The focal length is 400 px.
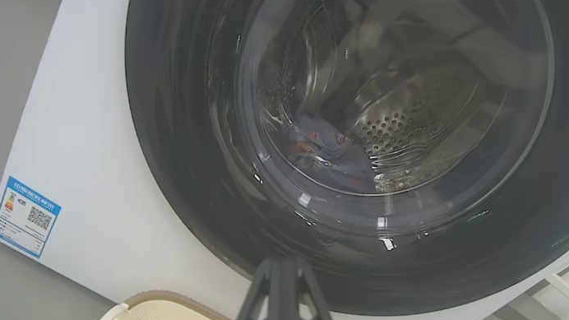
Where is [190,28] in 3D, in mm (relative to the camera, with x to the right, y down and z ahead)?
(-80, -112, 369)

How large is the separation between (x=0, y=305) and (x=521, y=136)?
633 mm

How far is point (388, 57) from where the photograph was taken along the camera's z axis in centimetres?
42.2

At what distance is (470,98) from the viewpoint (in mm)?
416

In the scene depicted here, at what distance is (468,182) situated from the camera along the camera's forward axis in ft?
1.462

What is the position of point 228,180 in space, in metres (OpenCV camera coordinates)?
(-0.058, 0.022, 0.428)

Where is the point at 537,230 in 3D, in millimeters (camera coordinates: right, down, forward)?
(265, 73, 403)

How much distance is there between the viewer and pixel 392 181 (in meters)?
0.479

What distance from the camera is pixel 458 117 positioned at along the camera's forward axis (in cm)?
42.9

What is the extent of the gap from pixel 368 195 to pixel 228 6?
258 mm

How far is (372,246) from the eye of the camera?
457mm

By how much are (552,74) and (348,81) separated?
0.624ft

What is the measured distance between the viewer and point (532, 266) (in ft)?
1.370

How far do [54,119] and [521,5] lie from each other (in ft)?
1.525

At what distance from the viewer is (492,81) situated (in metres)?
0.400

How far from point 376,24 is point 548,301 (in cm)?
159.5

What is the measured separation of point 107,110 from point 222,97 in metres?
0.125

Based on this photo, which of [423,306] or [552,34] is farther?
[423,306]

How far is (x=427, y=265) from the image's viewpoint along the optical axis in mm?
437

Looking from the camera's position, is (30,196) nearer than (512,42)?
No

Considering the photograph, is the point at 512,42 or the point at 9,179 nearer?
the point at 512,42
